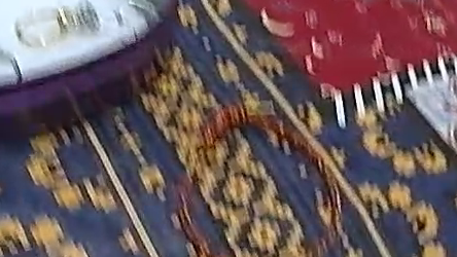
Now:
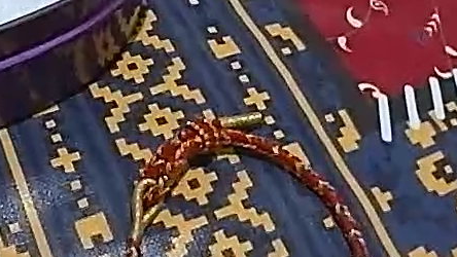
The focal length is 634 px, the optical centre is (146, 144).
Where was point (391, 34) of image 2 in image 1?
[345, 56]
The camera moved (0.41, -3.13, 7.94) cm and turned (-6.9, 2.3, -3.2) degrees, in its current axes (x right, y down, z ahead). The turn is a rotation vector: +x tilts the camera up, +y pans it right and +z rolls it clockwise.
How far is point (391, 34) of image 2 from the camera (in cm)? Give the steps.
Match in image 1: (345, 56)
Lens distortion: too large to triangulate
Estimated depth ≈ 17.6 cm
